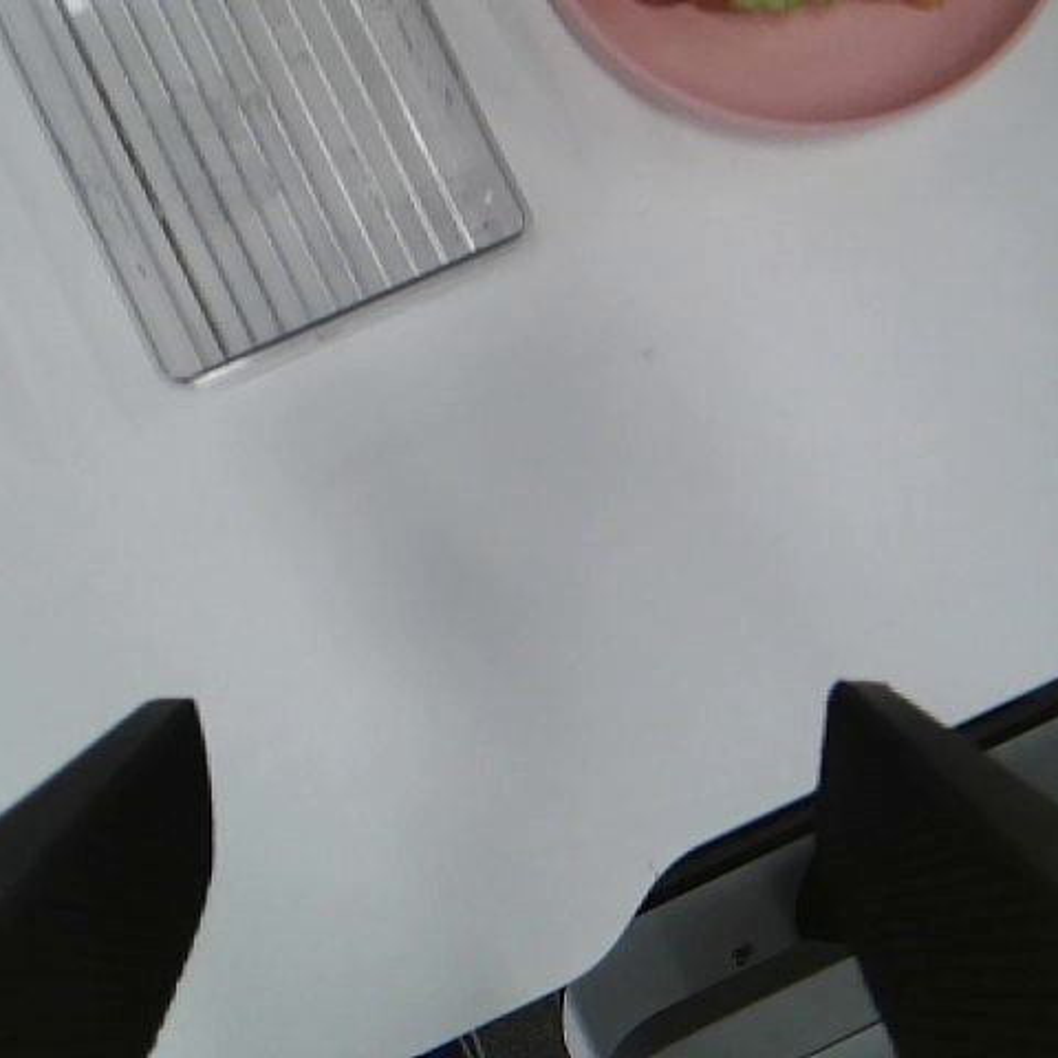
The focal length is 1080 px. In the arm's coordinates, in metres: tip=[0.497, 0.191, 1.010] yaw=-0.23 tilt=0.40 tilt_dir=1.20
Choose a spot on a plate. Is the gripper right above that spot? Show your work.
Plate: pixel (851, 60)
Going straight down, the gripper lands at: (446, 592)
Offset right in the image ≈ 0.152 m
Offset up in the image ≈ 0.203 m
Image right, in the arm's axes = (cos(yaw), sin(yaw)) = (cos(-0.23), sin(-0.23)) = (0.974, -0.228)
Image up, in the arm's axes = (-sin(yaw), cos(yaw)) = (0.228, 0.974)
Move = offset right * image right + offset up * image up = 0.152 * (0.974, -0.228) + 0.203 * (0.228, 0.974) = (0.194, 0.163) m
New position = tip + move = (0.497, 0.191) + (0.194, 0.163) = (0.691, 0.354) m
Length of the move = sqrt(0.194^2 + 0.163^2) = 0.253 m
Lined up (within 0.02 m)? 0.253 >= 0.02, so no
